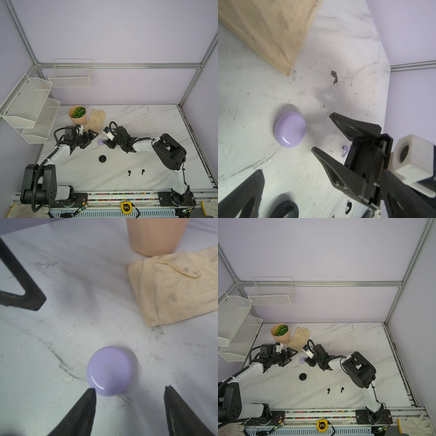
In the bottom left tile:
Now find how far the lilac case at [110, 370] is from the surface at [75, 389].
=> 4.7 centimetres.
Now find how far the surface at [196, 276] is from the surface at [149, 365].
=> 17.1 centimetres.
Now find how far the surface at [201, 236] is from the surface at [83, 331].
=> 34.7 centimetres.
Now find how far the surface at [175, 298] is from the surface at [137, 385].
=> 13.6 centimetres.
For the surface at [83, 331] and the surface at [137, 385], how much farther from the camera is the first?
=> 4.4 centimetres.
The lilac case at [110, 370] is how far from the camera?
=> 13.2 centimetres.
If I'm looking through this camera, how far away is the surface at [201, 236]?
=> 26.1 centimetres.
